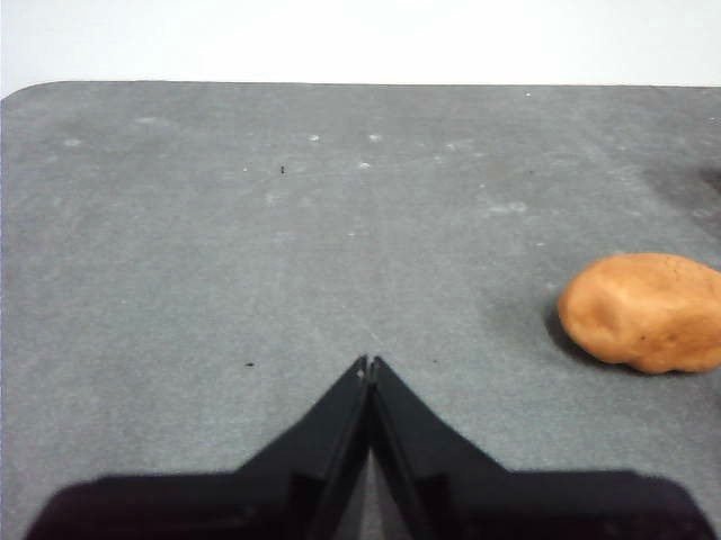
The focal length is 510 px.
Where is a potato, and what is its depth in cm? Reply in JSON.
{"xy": [644, 313], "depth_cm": 24.4}
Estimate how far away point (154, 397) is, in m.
0.255
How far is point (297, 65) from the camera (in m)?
0.680
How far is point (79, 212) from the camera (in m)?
0.399
